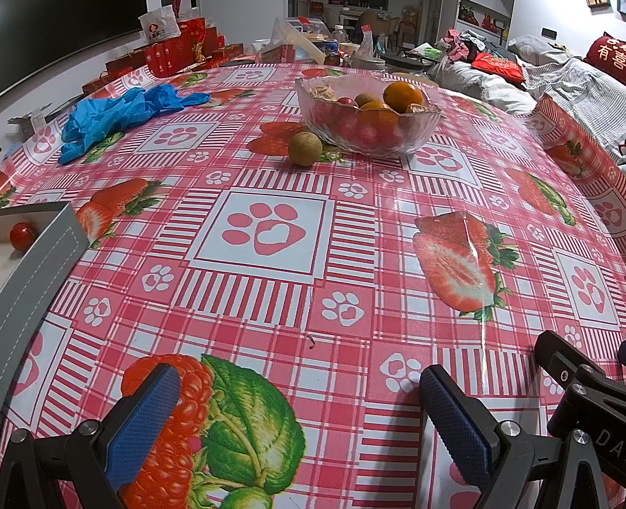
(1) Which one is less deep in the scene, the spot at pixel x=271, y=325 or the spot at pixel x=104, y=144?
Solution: spot at pixel x=271, y=325
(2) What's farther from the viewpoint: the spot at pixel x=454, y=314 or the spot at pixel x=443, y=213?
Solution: spot at pixel x=443, y=213
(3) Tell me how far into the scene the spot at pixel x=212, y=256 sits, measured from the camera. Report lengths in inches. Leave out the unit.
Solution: 5.9
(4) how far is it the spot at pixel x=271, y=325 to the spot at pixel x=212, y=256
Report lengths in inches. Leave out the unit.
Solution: 2.1
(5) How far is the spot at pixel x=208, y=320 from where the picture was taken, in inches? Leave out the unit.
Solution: 4.9
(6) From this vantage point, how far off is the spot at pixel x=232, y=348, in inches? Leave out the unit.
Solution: 4.6
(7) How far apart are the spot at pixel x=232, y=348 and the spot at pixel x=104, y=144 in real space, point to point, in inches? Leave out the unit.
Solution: 12.1
